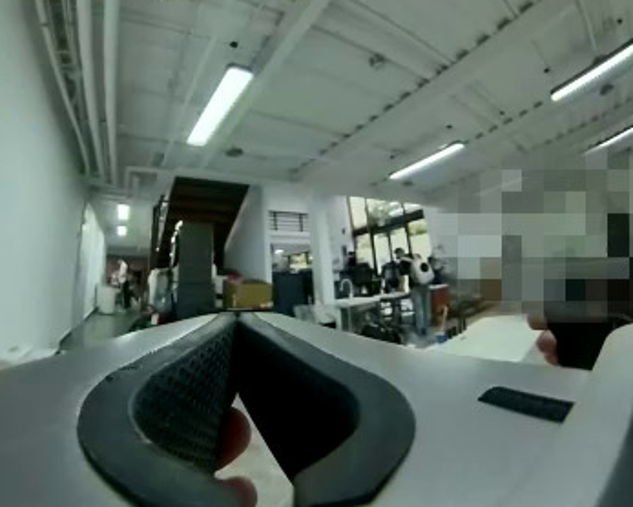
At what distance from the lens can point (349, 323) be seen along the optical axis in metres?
4.142

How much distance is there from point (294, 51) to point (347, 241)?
3200mm

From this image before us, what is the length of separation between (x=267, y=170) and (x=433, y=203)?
330.1 cm

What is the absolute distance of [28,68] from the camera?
29.36 inches

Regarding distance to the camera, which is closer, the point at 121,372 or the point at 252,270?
the point at 121,372

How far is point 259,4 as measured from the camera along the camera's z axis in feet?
4.231

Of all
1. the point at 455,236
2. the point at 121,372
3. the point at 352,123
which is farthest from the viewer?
the point at 455,236

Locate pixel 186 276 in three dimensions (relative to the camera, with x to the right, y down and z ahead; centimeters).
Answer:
(-158.9, 34.8, 326.2)

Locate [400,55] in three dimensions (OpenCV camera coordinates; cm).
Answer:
(83.9, -162.9, 205.0)

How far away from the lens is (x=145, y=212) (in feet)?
11.924

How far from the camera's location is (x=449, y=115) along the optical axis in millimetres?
3130

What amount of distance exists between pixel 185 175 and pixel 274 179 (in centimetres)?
139.1

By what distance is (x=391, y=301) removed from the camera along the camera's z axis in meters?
4.892

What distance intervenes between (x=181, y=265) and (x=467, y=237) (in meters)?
4.669

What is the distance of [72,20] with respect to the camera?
76.4cm

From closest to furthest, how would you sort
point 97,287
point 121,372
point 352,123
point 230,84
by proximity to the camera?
point 121,372 < point 230,84 < point 352,123 < point 97,287

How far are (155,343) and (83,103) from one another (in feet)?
8.486

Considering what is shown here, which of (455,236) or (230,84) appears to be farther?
(455,236)

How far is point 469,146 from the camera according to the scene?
3876 millimetres

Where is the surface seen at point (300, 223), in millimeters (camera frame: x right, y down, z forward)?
(-250, -471, 4440)

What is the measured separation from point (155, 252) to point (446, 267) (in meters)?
4.915

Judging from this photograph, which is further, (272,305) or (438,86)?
(272,305)

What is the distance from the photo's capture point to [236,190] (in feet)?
13.102
